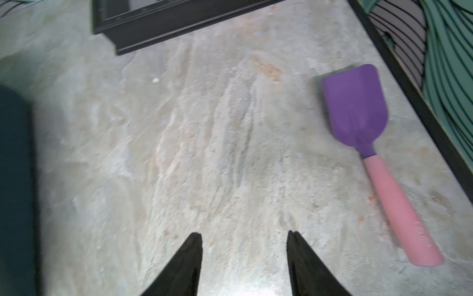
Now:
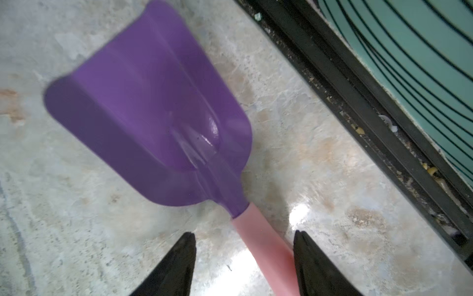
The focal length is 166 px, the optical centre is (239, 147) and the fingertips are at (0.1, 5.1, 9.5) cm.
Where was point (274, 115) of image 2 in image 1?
[397, 124]
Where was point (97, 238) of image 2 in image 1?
[287, 142]
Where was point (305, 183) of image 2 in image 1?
[405, 163]
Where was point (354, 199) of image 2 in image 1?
[434, 185]
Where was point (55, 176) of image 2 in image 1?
[281, 108]
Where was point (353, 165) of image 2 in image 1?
[437, 167]
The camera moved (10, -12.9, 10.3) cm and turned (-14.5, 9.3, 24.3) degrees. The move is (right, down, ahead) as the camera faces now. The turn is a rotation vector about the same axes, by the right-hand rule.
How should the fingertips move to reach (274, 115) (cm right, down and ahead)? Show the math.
Match in image 1: (397, 124)
Lens distortion: small
Corrected for the turn = (397, 124) rotated by (14.5, -9.3, -24.3) degrees = (336, 27)
Parallax in y = 27 - 115 = -88 px
Pixels from centre = 27 - 147 = -120 px
Depth = (focal length * move down - pixels from centre * move ahead) / parallax = (166 * (-12.9) - (-120) * 10.3) / (-88) = (-2141.4 - (-1236)) / (-88) = -905.4 / (-88) = 10.3 cm
Right of the camera ≈ 2.1 cm
Down from the camera ≈ -1.8 cm
Offset = (right, down, depth) - fingertips = (2.1, -1.8, 10.3) - (0.1, 5.1, 9.5) = (2.0, -6.9, 0.8) cm
Between the fingers? no
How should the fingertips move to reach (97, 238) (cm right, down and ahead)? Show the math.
Match in image 1: (287, 142)
Lens distortion: small
Corrected for the turn = (287, 142) rotated by (14.5, -9.3, -24.3) degrees = (246, 86)
Parallax in y = 86 - 238 = -152 px
Pixels from centre = 86 - 147 = -61 px
Depth = (focal length * move down - pixels from centre * move ahead) / parallax = (166 * (-12.9) - (-61) * 10.3) / (-152) = (-2141.4 - (-628.3)) / (-152) = -1513.1 / (-152) = 10.0 cm
Right of the camera ≈ -8.6 cm
Down from the camera ≈ 5.1 cm
Offset = (right, down, depth) - fingertips = (-8.6, 5.1, 10.0) - (0.1, 5.1, 9.5) = (-8.7, 0.0, 0.5) cm
Between the fingers? no
